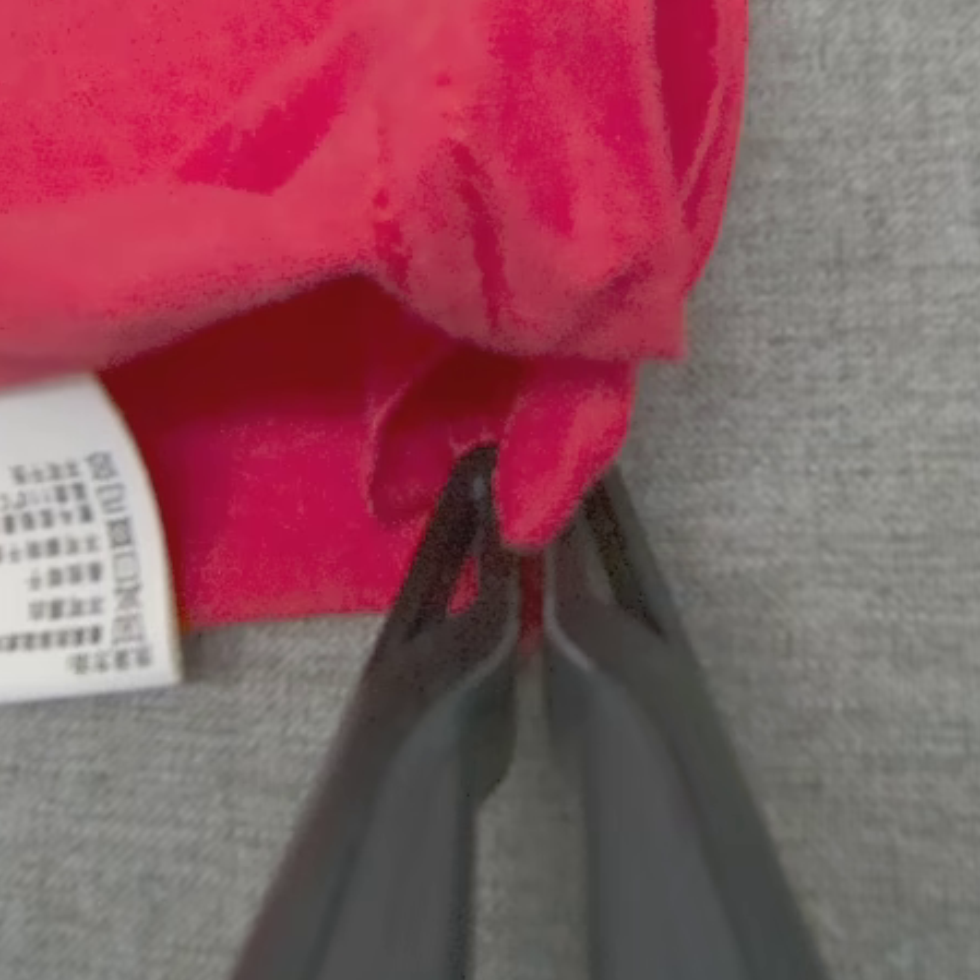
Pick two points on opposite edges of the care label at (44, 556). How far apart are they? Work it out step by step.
Actual size ~ 3.0 cm
Edges: (28, 390), (59, 696)
Size in pixels = sqrt((59 - 28)**2 + (696 - 390)**2) = 308 px
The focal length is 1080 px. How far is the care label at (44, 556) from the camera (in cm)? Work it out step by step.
Depth = focal length * actual size / size in pixels = 1080 * 3.0 / 308 = 10.5 cm
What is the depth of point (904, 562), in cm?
8.9
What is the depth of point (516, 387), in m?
0.098
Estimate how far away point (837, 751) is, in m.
0.086
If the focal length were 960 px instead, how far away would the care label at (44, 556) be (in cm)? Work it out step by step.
Depth = focal length * actual size / size in pixels = 960 * 3.0 / 308 = 9.4 cm
